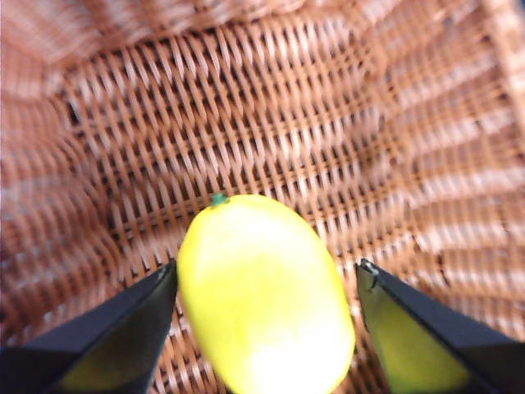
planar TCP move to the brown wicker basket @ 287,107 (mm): right: 8, up: 49
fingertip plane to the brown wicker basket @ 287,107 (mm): 75
